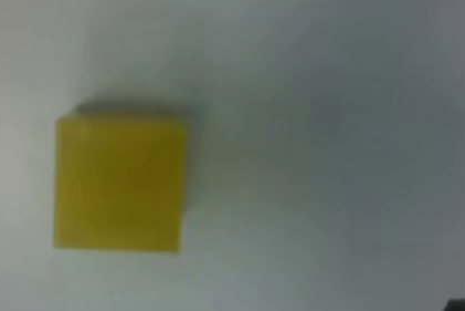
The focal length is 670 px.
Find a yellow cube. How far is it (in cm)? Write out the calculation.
Position in the image: (119, 182)
Edges: (55, 173), (184, 177)
Size in the image = √((184 − 55)² + (177 − 173)²) = 129 px
Real size ≈ 4.0 cm
Distance from the camera = focal length × real size / size in the image = 670 × 4.0 / 129 = 20.8 cm
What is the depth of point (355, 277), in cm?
25.4
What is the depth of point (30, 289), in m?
0.251
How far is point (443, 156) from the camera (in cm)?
24.8
